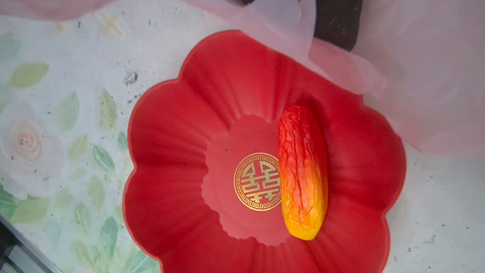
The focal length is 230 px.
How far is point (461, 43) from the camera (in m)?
0.217
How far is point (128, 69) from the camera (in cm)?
25.9
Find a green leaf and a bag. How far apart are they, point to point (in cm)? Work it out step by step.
Green leaf: at (67, 110), depth ~ 27.3 cm
Bag: at (474, 64), depth ~ 21.8 cm
Difference in the image plane ~ 43.6 cm
Depth difference = 27.3 - 21.8 = 5.5 cm
Straight-line distance = sqrt(difference in the image plane**2 + depth difference**2) = sqrt(43.6**2 + 5.5**2) = 43.9 cm
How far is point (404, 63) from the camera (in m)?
0.224
